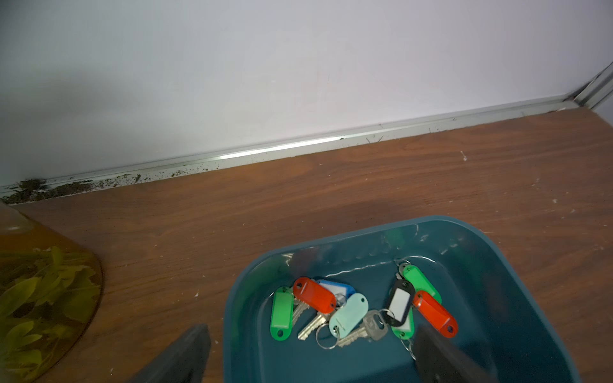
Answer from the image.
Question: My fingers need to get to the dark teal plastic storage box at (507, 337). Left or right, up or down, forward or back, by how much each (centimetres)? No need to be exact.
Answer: 18 to the right / 10 down / 6 forward

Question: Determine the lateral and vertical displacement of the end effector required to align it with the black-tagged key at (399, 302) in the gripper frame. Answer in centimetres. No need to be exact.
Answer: 10 to the right / 10 down

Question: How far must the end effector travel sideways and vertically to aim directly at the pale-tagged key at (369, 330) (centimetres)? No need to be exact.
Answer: 6 to the right / 11 down

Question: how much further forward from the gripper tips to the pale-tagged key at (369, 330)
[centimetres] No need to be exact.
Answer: 8

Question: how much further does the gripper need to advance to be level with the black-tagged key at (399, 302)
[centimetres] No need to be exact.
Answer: 10

